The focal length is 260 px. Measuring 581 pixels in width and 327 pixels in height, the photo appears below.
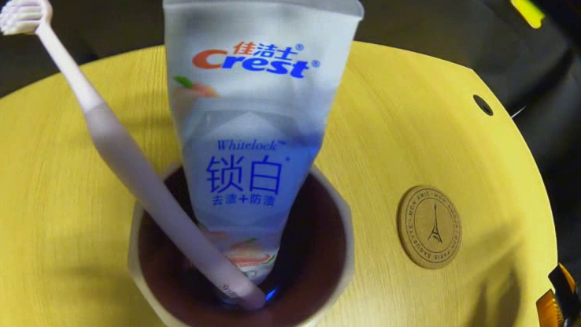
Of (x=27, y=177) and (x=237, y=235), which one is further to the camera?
(x=27, y=177)

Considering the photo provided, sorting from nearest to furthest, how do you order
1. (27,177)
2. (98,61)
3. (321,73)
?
(321,73) → (27,177) → (98,61)

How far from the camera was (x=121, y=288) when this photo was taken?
0.130m

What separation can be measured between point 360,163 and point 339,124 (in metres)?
0.050

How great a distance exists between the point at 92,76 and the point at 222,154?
11.40 inches

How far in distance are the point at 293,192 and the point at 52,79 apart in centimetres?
36.1

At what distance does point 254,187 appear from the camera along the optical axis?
0.225ft

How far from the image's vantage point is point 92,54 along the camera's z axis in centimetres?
21.7

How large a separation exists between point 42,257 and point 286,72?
23.4cm

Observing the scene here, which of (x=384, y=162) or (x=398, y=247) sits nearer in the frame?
(x=398, y=247)

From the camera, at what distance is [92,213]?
0.493 feet

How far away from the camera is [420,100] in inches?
12.28

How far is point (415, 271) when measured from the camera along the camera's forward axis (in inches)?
7.66

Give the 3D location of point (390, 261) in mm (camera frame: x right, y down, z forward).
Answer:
(90, 90, 192)

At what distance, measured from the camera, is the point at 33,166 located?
15.0 cm

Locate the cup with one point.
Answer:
[314,261]

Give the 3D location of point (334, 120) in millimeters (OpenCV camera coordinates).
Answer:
(45, -49, 247)

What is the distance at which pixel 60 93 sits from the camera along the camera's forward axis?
0.647 ft
